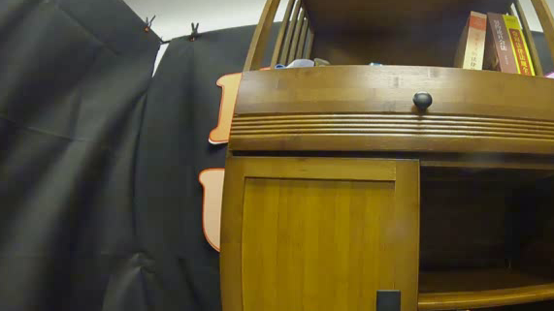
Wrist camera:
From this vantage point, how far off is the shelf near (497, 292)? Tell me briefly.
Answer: Around 33.1 centimetres.
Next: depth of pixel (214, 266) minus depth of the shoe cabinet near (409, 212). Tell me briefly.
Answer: 64.9 centimetres.
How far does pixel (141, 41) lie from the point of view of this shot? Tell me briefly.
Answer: Looks like 118.0 centimetres.
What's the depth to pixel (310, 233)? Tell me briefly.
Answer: Depth: 40.7 centimetres.
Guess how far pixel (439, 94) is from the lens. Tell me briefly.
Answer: Roughly 39.4 centimetres from the viewpoint.
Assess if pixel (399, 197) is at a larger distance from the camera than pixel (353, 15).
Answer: no
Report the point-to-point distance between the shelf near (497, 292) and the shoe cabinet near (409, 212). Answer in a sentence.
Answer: It's about 21.0 centimetres.
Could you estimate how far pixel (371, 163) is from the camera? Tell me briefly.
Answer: Approximately 39.9 centimetres.
